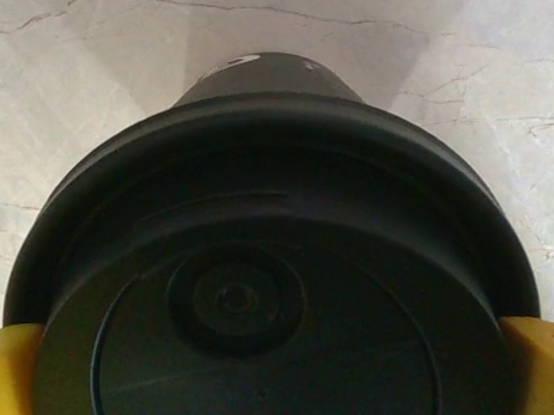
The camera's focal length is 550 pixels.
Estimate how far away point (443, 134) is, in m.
0.194
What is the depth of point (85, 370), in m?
0.078
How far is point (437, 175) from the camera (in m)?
0.082
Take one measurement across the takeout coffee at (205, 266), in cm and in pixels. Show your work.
Physical size: about 8.2 cm
Opposite edges: (14, 266), (527, 266)
Size in pixels = 527 - 14 = 513 px
